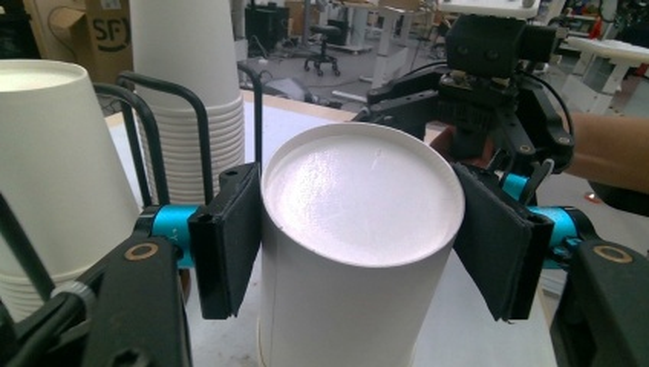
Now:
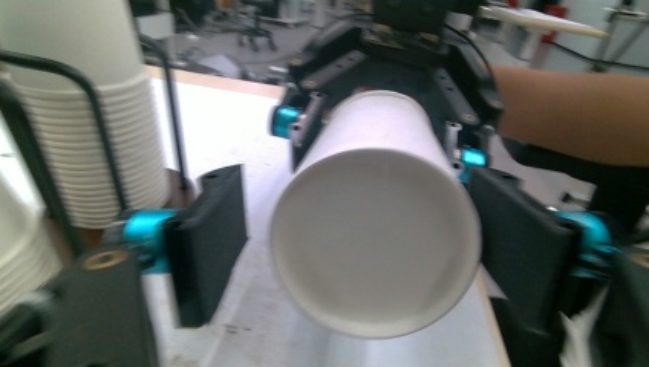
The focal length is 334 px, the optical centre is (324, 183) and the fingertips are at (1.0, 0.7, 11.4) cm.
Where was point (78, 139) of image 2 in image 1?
[184, 151]
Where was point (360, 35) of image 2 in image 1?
[439, 79]
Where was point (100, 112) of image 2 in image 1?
[204, 129]
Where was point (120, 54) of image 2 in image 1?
[224, 80]
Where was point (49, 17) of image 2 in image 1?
[176, 49]
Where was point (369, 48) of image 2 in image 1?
[442, 88]
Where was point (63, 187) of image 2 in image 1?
[166, 191]
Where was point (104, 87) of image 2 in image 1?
[208, 108]
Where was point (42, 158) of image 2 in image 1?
[161, 166]
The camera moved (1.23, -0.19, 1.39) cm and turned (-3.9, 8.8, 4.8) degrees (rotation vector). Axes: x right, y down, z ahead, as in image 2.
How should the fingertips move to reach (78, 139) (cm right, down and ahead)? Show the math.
Match in image 1: (184, 151)
Lens distortion: small
Without the rotation = (184, 151) rotated by (3.9, -8.8, -4.8) degrees = (114, 139)
Parallax in x = 114 - 78 = 36 px
Pixels from centre = 114 - 324 = -210 px
Depth = (focal length * move right - pixels from centre * move ahead) / parallax = (334 * 1.23 - (-210) * 1.39) / 36 = (410.82 - (-291.9)) / 36 = 702.72 / 36 = 19.5 cm
Right of the camera: about -14.6 cm
Down from the camera: about -2.6 cm
Offset = (right, down, depth) - fingertips = (-14.6, -2.6, 19.5) - (1.0, 0.7, 11.4) = (-15.6, -3.3, 8.1) cm
Would the fingertips close on that exact spot? no
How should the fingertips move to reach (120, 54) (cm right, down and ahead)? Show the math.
Match in image 1: (224, 80)
Lens distortion: small, but the point shifts too little to triangulate reliably
Estimated depth: about 19.2 cm
Right of the camera: about -11.9 cm
Down from the camera: about -7.5 cm
Offset = (right, down, depth) - fingertips = (-11.9, -7.5, 19.2) - (1.0, 0.7, 11.4) = (-12.9, -8.2, 7.8) cm
Would the fingertips close on that exact spot? no
